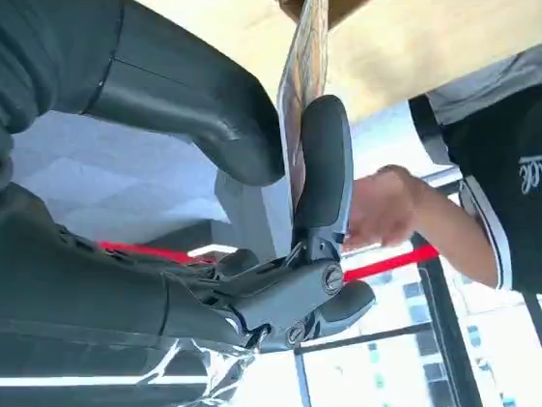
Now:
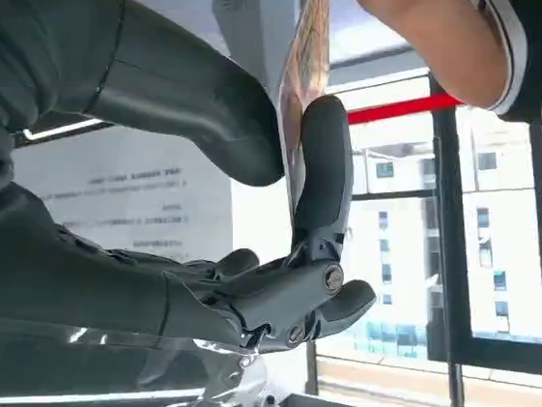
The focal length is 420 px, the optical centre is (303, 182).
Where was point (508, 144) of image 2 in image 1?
hidden
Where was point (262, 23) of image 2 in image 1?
[265, 203]
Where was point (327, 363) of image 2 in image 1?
out of view
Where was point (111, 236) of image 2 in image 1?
out of view
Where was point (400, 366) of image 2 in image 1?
out of view
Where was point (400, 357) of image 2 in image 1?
out of view
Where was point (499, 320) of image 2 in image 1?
out of view
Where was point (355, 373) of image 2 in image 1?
out of view
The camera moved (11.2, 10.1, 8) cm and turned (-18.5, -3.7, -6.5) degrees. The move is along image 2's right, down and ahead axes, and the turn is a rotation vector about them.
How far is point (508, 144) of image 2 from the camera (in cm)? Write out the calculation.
Match in image 1: hidden, so can't triangulate
Depth by eye ~ 337.7 cm
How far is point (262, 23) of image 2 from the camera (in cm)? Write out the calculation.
Match in image 1: (265, 203)
Lens distortion: small
With the camera's turn undone = (265, 203) rotated by (18.5, 3.7, 6.5) degrees = (297, 62)
Parallax in y = 62 - 23 = 39 px
Pixels from centre = 62 - 182 = -120 px
Depth = (focal length * move down - pixels from centre * move ahead) / parallax = (420 * 10.1 - (-120) * 8) / 39 = (4242 - (-960)) / 39 = 5202 / 39 = 133.4 cm
